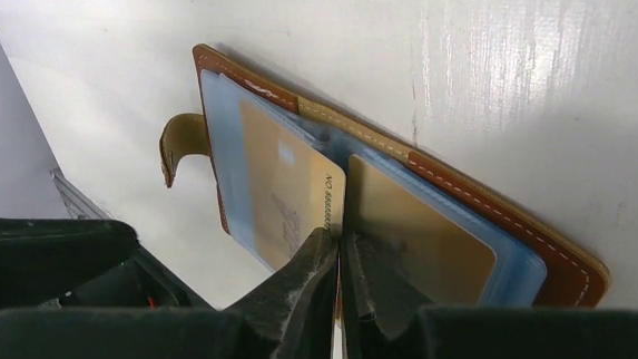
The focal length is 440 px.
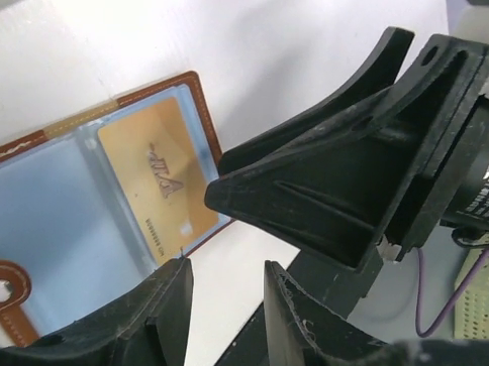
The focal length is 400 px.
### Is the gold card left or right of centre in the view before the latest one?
Right

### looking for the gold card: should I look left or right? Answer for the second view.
Left

